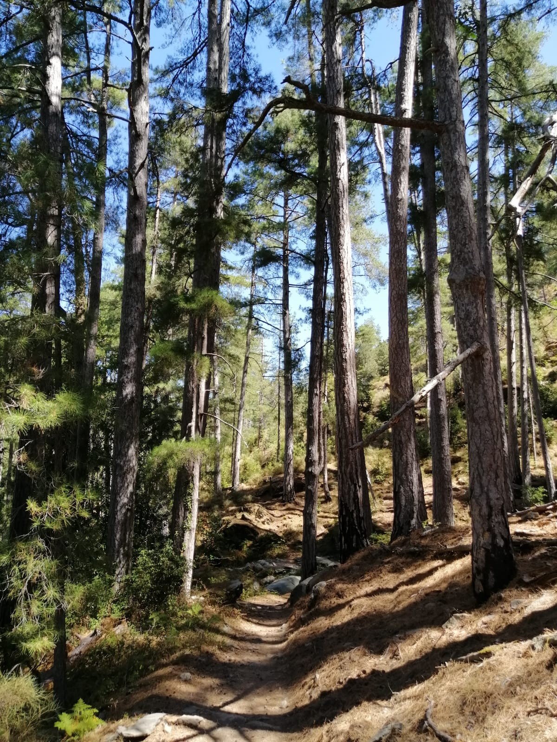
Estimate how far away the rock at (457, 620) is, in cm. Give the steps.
Edge pixels: (442, 627), (469, 615)
True span ≈ 28.5 cm
Span in pixels = √((469 − 442)² + (627 − 615)²) = 30 px
Focal length ≈ 460 px
Distance = focal length × true span ÷ span in pixels = 460 × 28.5 ÷ 30 = 437.0 cm
